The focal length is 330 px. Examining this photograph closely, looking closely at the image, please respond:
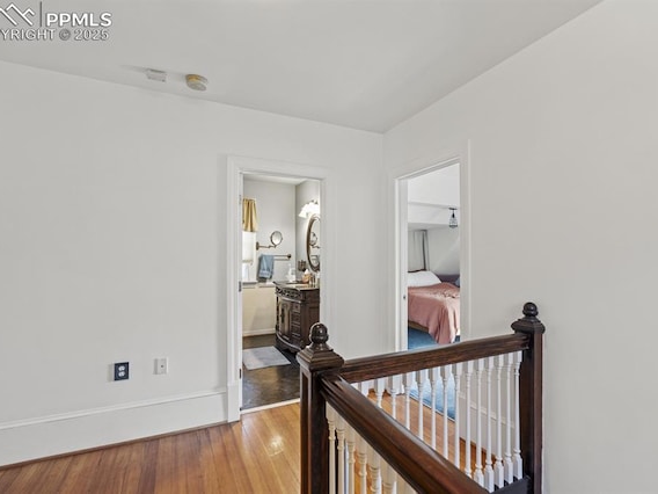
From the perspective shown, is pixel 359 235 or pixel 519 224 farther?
pixel 359 235

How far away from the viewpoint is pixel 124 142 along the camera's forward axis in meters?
2.35

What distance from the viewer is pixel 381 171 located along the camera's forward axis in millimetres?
3255

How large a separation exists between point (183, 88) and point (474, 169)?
7.04ft

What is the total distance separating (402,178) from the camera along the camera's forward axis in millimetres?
2971

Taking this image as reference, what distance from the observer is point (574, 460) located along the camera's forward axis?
5.26ft

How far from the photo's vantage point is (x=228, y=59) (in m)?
2.04

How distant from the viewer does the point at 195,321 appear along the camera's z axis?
2.51 m

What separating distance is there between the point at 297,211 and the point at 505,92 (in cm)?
409

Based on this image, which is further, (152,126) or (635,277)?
(152,126)

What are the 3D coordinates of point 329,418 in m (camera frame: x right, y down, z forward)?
(0.00, 0.56, 1.07)

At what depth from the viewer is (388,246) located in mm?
3105

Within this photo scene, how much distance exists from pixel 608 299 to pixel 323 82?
210cm

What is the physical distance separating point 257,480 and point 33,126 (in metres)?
2.58

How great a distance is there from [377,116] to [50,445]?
332cm

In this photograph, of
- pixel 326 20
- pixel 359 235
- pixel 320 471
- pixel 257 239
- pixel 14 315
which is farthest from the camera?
pixel 257 239

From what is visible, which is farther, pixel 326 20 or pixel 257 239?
pixel 257 239

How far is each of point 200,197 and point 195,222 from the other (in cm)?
20

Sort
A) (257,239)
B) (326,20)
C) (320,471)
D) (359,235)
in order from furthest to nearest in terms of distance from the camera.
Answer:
1. (257,239)
2. (359,235)
3. (326,20)
4. (320,471)

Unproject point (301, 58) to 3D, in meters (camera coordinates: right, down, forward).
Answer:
(-0.16, -1.16, 2.02)

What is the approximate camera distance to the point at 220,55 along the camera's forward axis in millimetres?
1994

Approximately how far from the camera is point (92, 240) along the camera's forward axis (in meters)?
2.25

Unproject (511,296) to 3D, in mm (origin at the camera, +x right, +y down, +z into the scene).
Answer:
(1104, 297, 1941)
